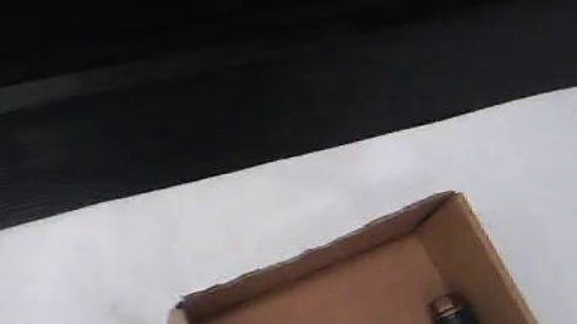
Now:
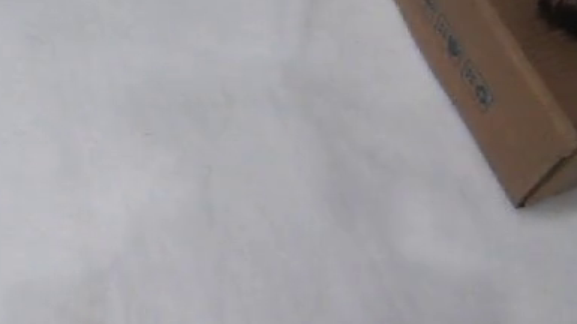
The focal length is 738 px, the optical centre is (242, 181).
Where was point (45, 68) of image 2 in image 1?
out of view
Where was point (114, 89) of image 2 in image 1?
out of view
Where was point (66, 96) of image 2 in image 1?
out of view
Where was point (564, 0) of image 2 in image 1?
out of view
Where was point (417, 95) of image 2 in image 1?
out of view
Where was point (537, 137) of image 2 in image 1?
out of view
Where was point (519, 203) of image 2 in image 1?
out of view
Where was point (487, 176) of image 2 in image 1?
out of view
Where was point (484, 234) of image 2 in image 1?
out of view
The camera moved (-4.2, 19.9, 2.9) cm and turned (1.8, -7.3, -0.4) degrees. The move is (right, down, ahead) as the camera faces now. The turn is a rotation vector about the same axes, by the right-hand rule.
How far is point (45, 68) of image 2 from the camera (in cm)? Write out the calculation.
Same point in image 1: out of view, so can't triangulate
Estimated depth ~ 31.4 cm
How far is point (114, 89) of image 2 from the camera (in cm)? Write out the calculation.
Same point in image 1: out of view, so can't triangulate
Estimated depth ~ 31.0 cm
